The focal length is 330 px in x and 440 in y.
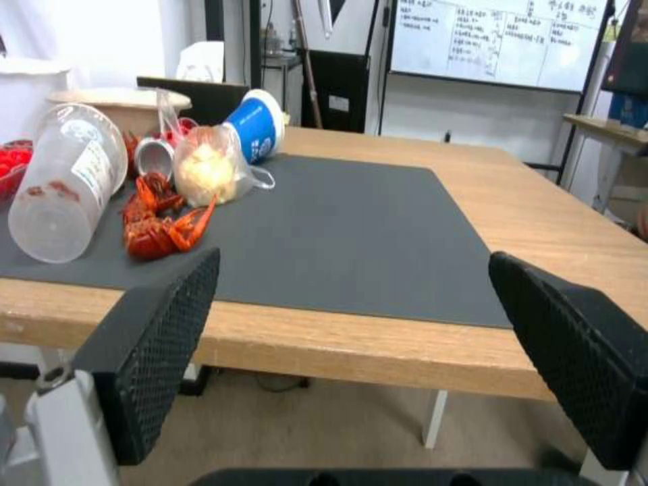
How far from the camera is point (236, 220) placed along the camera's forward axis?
0.370 meters

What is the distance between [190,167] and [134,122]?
7.93 inches

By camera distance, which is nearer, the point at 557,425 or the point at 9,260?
the point at 9,260

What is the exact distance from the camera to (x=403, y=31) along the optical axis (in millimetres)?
2318

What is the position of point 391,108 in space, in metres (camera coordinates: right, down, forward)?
(0.557, -0.886, 2.798)

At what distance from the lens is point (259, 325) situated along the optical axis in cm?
23.6

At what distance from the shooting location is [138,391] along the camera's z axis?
6.7cm

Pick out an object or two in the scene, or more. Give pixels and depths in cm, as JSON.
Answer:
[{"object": "dark grey mat", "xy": [337, 223], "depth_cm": 37.8}]

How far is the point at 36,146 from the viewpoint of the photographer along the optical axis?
1.015 feet

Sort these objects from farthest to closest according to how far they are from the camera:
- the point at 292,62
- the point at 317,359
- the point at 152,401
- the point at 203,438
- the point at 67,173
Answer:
the point at 292,62
the point at 203,438
the point at 67,173
the point at 317,359
the point at 152,401

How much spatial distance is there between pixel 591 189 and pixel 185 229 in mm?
3276

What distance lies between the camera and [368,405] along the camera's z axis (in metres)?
1.157

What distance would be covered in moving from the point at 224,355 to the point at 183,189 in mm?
217

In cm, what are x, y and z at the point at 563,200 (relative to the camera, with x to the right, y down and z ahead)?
(35.9, -5.2, 49.0)

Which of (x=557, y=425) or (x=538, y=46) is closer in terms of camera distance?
(x=557, y=425)

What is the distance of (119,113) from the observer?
0.494 meters

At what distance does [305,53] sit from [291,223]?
241.7 centimetres

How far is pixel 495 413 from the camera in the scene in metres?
1.162
